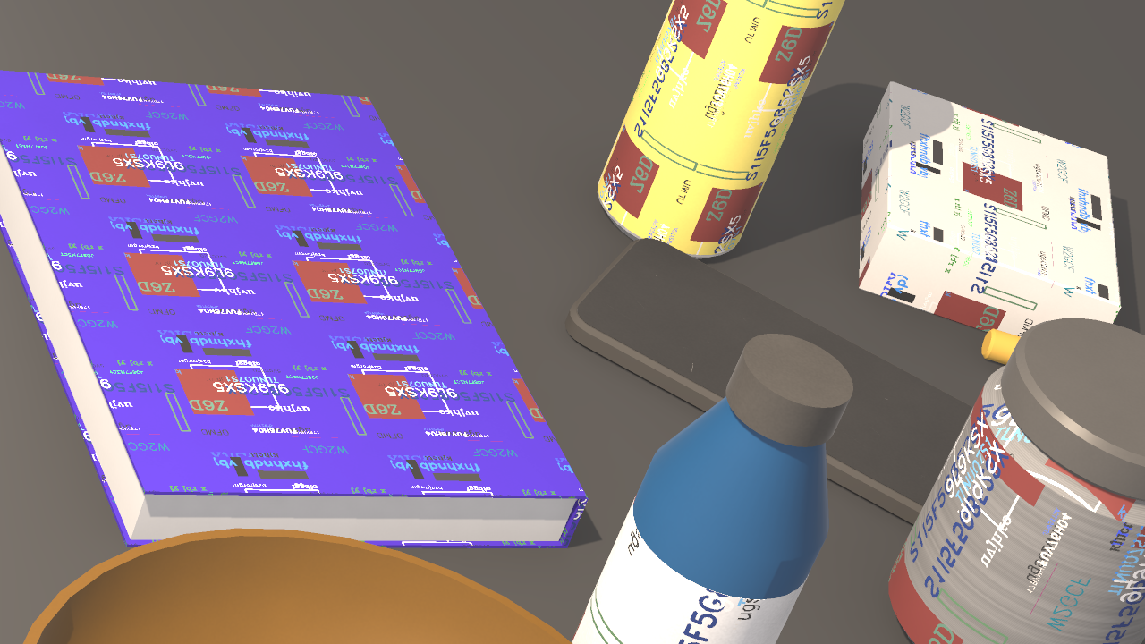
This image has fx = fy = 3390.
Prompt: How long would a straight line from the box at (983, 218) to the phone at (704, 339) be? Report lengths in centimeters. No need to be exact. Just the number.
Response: 14

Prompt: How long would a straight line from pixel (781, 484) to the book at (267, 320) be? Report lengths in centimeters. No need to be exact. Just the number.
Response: 21

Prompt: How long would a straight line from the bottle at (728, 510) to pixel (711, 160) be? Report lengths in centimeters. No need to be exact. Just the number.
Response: 29

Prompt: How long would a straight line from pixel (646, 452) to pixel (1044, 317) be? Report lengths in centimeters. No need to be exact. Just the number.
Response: 19

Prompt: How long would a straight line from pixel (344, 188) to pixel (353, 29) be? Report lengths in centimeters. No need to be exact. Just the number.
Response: 14

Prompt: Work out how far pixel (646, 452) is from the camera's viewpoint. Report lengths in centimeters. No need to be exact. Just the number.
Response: 106

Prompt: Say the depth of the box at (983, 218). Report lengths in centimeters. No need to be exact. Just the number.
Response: 120

